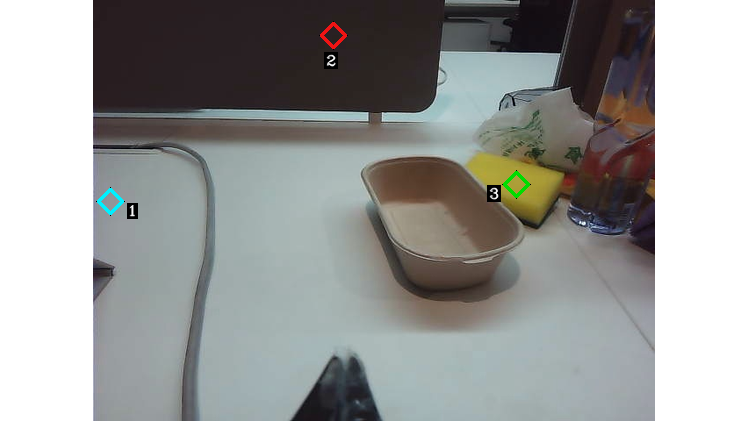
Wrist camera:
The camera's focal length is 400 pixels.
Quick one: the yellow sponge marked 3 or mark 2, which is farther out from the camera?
Mark 2.
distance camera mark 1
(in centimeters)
Roughly 45.2 cm.
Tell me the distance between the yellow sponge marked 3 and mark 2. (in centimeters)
Roughly 37.0 cm.
